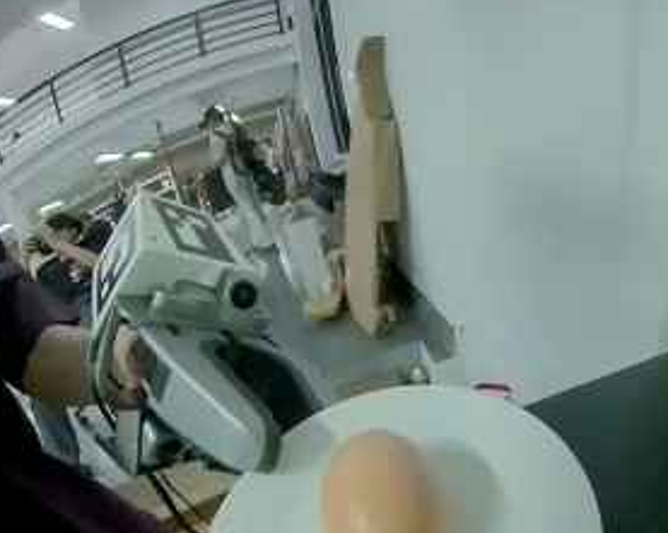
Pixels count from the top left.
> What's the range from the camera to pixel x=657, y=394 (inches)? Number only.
5.2
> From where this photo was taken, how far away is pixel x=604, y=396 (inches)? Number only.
5.8
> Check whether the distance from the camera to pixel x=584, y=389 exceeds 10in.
no
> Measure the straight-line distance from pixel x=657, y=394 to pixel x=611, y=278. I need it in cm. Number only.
41.6
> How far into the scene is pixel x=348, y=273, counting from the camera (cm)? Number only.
237.6
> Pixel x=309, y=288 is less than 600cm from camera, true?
yes
